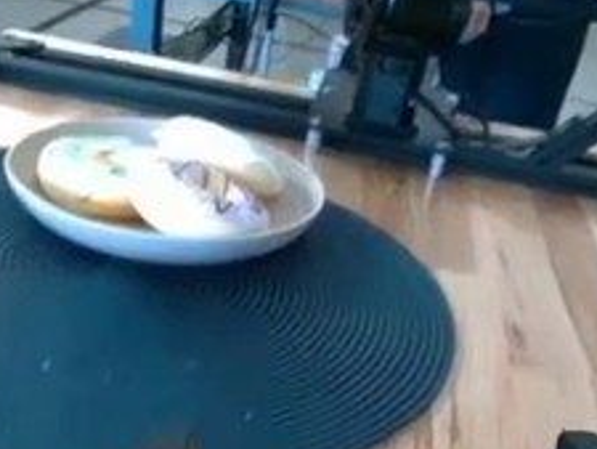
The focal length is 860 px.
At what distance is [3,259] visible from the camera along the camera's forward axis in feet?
1.580

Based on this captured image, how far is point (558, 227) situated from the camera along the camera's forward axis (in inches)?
26.93

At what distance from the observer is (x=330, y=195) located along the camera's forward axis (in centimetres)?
66.6

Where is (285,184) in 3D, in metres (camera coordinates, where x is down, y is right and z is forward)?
(-0.025, -0.009, 0.580)

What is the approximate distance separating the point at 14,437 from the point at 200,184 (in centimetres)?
20.6

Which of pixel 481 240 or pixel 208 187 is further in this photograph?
pixel 481 240

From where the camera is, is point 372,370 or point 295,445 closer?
point 295,445

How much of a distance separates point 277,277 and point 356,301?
0.050 meters

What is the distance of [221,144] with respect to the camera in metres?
0.563

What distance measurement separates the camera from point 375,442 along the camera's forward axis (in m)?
0.382

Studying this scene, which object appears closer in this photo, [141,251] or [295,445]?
[295,445]

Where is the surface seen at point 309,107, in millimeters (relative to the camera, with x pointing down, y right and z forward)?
(-105, 10, 809)

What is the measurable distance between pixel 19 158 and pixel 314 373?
0.805ft

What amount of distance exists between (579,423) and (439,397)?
7.3 centimetres

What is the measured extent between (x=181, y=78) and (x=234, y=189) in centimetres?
32.3

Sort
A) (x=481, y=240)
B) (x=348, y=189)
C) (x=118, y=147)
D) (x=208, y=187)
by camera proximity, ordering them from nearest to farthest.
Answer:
(x=208, y=187), (x=118, y=147), (x=481, y=240), (x=348, y=189)

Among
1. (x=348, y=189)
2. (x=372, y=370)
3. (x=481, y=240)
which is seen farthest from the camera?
(x=348, y=189)

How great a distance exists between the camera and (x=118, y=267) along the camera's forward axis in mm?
495

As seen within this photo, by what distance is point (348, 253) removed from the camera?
0.560 meters

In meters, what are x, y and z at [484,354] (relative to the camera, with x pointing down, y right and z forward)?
(0.073, 0.104, 0.476)

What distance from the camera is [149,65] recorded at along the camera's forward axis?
858 mm

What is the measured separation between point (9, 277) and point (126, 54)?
47.2cm

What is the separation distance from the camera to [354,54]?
2.507ft
